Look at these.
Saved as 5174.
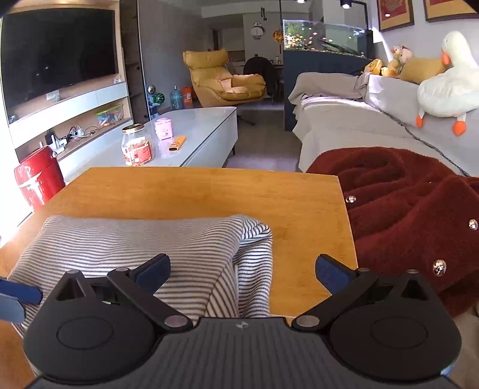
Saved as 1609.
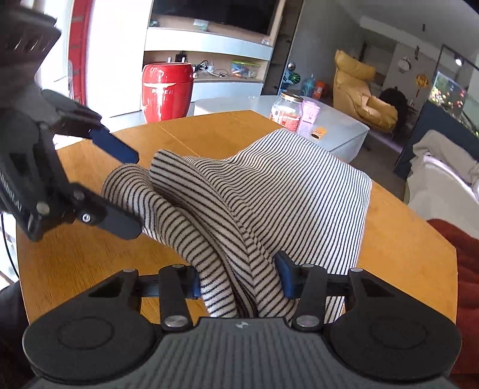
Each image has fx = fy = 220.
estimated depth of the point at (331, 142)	857 mm.
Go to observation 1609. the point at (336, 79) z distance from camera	2163 mm.
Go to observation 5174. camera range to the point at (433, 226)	201 mm.
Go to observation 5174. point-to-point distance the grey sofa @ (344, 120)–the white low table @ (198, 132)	744 mm.
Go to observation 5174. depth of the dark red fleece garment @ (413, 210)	231 mm.
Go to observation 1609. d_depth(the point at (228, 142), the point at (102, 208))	264 mm.
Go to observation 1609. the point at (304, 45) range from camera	2887 mm.
